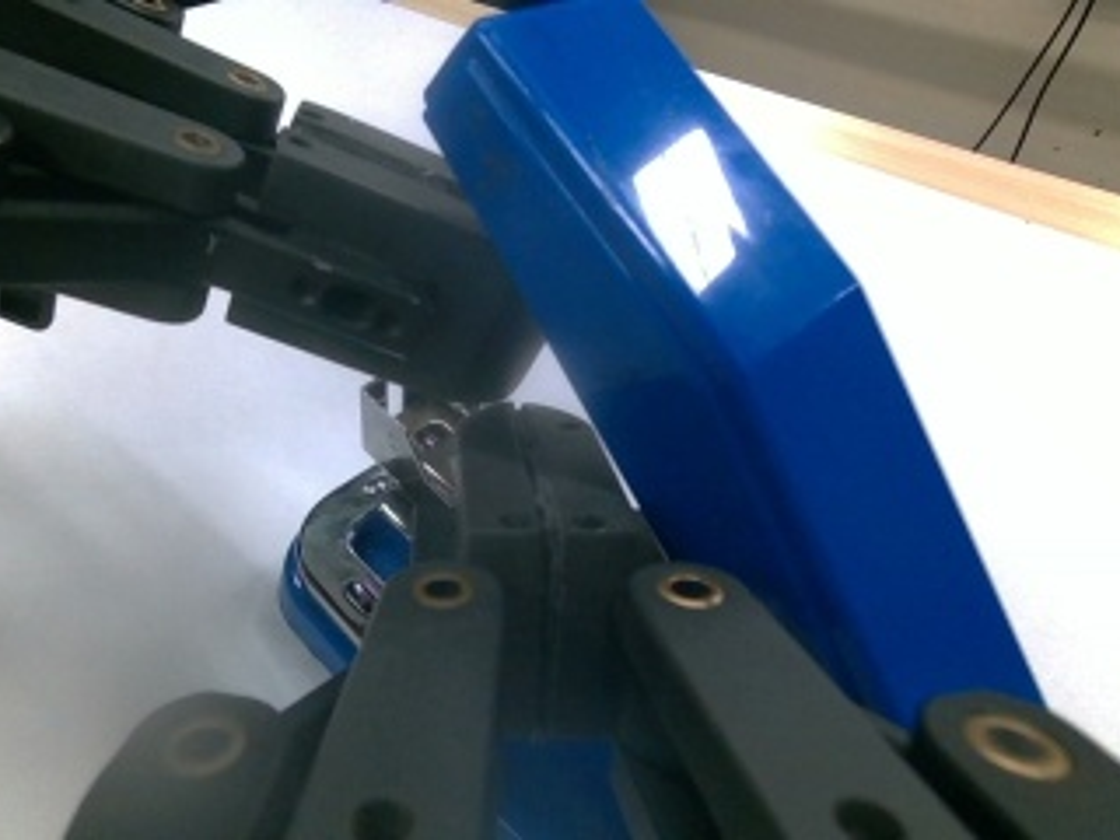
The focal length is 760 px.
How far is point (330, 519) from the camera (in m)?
0.137
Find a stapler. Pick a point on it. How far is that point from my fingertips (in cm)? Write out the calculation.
Where the fingertips would meet: at (510, 463), depth ≈ 11.2 cm
Stapler: at (743, 351), depth ≈ 6.2 cm
Forward = object depth − fingertip depth = 6.2 − 11.2 = -5.0 cm
Right of the fingertips ≈ 1.5 cm
Down from the fingertips ≈ -1.2 cm
Total distance = √(forward² + right² + down²) = √((-5.0)² + 1.5² + (-1.2)²) = 5.4 cm
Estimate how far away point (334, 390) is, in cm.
18.6
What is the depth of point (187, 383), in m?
0.188
